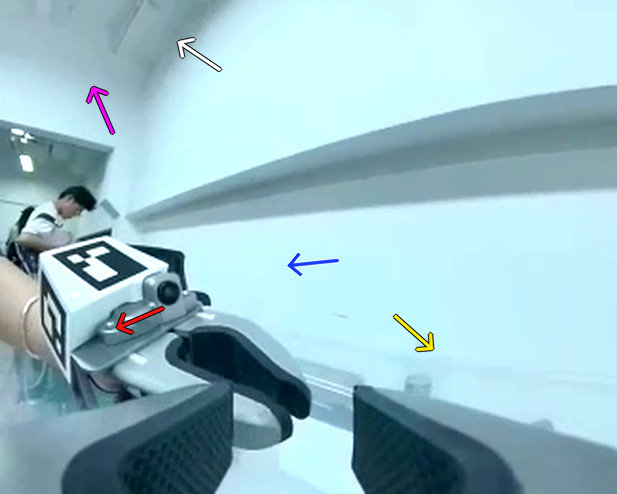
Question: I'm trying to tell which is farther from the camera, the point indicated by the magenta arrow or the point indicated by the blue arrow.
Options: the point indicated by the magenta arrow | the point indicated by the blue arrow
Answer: the point indicated by the magenta arrow

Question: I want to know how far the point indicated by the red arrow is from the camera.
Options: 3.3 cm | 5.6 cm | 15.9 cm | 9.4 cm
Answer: 15.9 cm

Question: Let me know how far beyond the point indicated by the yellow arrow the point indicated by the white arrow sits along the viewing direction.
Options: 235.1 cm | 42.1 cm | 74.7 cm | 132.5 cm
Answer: 132.5 cm

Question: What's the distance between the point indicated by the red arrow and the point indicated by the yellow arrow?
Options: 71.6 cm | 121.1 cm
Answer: 71.6 cm

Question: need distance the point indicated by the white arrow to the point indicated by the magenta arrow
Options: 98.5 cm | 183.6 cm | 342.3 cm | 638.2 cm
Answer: 98.5 cm

